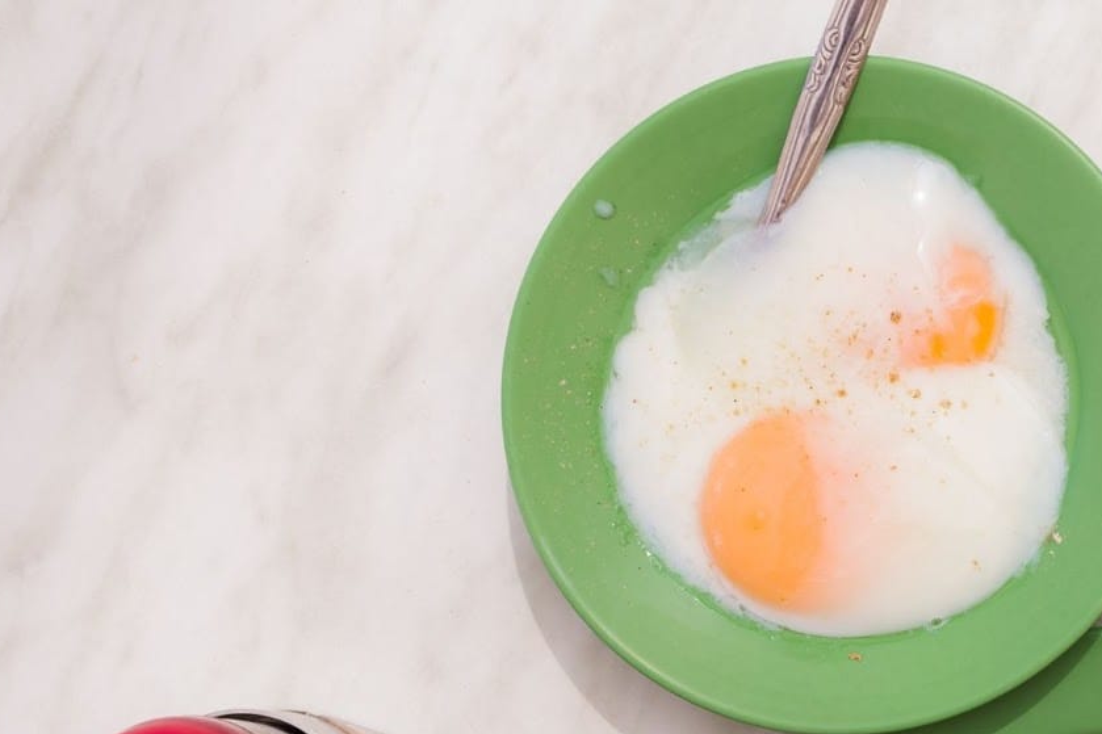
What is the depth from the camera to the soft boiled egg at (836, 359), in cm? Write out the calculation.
Edges: (842, 145), (842, 638)
True size parallel to the image plane ≈ 10.6 cm
Apparent size = 638 − 145 = 493 px
Focal length ≈ 2870 px
Distance from the camera = focal length × true size / apparent size = 2870 × 10.6 / 493 = 61.7 cm
